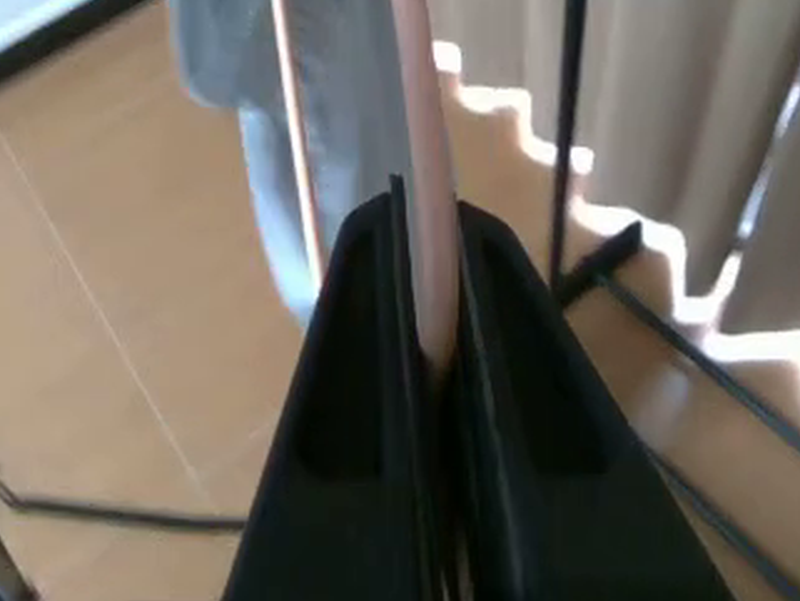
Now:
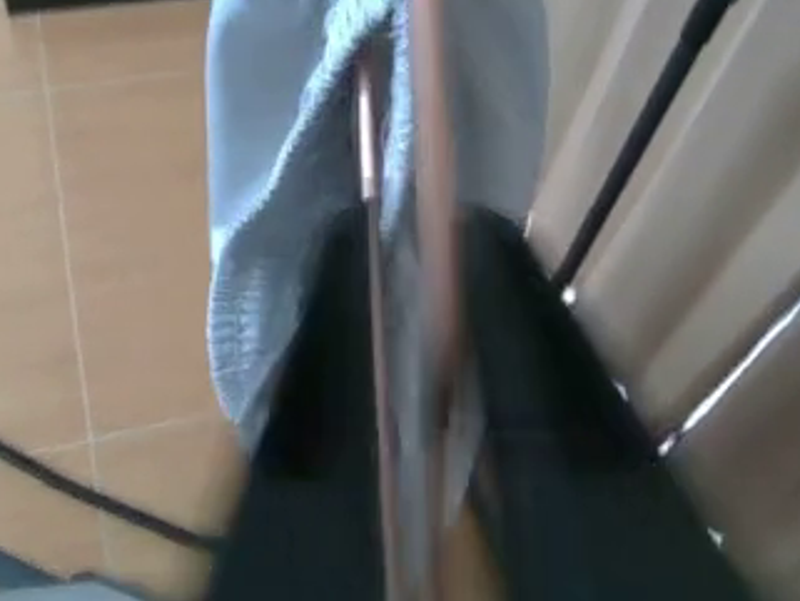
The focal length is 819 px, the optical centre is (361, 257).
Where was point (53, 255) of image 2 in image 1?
[90, 319]
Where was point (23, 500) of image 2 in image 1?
[156, 552]
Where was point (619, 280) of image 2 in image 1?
[622, 118]
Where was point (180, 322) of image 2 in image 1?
[230, 332]
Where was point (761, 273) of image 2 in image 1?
[756, 52]
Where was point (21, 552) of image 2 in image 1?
[174, 599]
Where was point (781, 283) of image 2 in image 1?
[779, 53]
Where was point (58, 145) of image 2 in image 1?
[51, 216]
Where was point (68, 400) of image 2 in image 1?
[158, 446]
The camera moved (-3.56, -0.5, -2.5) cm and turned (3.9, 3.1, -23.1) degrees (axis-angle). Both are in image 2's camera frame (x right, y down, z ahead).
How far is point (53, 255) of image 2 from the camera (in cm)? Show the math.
In image 1: (90, 319)
Lens distortion: small
Without the rotation = (90, 319) rotated by (-3.9, -3.1, 23.1) degrees = (26, 252)
Parallax in x = 26 - 53 = -27 px
Pixels from centre = 26 - 361 = -335 px
Depth = (focal length * move right - pixels from centre * move ahead) / parallax = (819 * (-3.56) - (-335) * (-2.5)) / (-27) = (-2915.64 - 837.5) / (-27) = -3753.14 / (-27) = 139.0 cm
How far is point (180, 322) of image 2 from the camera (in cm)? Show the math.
In image 1: (230, 332)
Lens distortion: small
Without the rotation = (230, 332) rotated by (-3.9, -3.1, 23.1) degrees = (154, 321)
Parallax in x = 154 - 180 = -26 px
Pixels from centre = 154 - 361 = -207 px
Depth = (focal length * move right - pixels from centre * move ahead) / parallax = (819 * (-3.56) - (-207) * (-2.5)) / (-26) = (-2915.64 - 517.5) / (-26) = -3433.14 / (-26) = 132.0 cm
